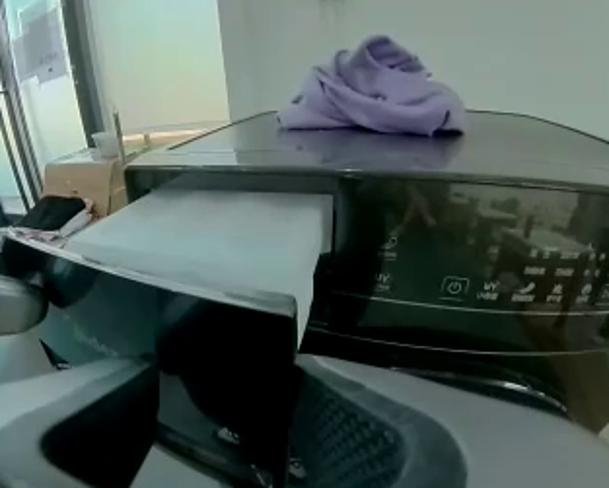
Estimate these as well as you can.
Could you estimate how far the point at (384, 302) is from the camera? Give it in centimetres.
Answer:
Close to 22.2 centimetres.
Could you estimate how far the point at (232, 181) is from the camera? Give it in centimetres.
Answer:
Close to 21.4 centimetres.
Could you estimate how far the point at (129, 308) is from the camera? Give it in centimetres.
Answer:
Close to 9.4 centimetres.
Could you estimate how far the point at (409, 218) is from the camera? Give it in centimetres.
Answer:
Close to 19.3 centimetres.
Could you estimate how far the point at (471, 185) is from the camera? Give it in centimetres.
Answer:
Close to 17.7 centimetres.
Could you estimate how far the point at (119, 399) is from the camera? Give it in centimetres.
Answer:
Close to 6.2 centimetres.
